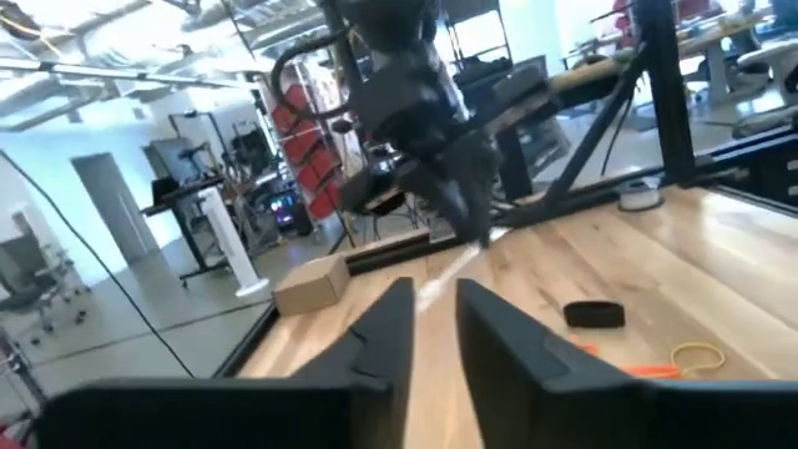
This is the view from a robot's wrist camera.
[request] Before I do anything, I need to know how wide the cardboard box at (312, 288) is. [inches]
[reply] 5 inches
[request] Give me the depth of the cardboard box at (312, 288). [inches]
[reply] 26 inches
